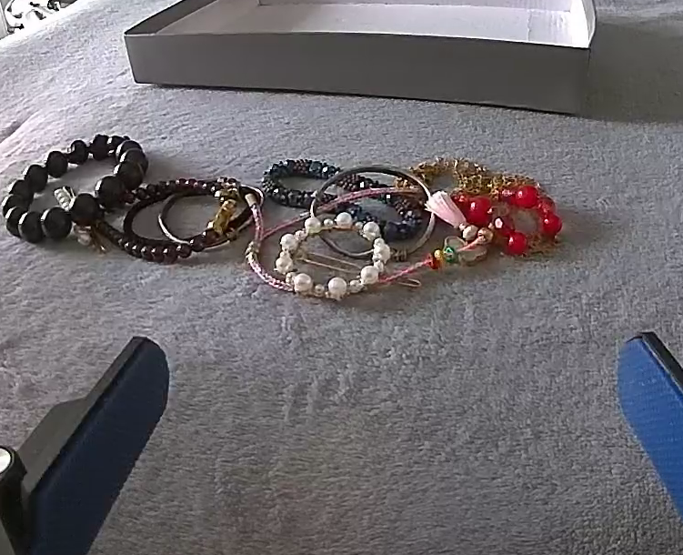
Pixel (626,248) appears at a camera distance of 188mm.
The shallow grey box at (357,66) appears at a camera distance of 286mm.
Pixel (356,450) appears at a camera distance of 144mm.
